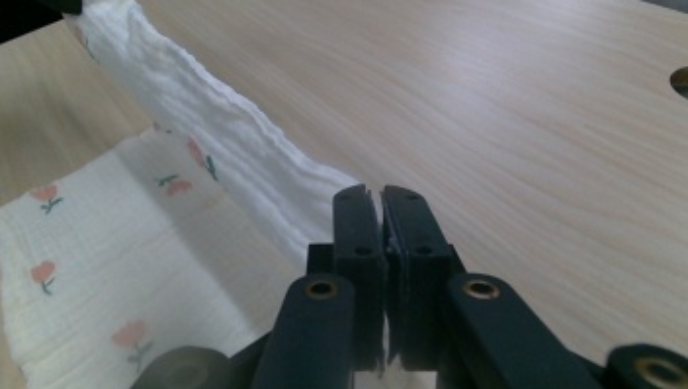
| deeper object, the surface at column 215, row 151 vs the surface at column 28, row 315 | The surface at column 28, row 315. |
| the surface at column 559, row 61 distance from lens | 0.33 m. |
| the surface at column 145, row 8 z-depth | 0.49 m. |
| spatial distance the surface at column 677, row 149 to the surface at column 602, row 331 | 0.14 m. |
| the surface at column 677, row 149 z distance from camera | 0.26 m. |
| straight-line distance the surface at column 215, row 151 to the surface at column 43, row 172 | 0.23 m. |
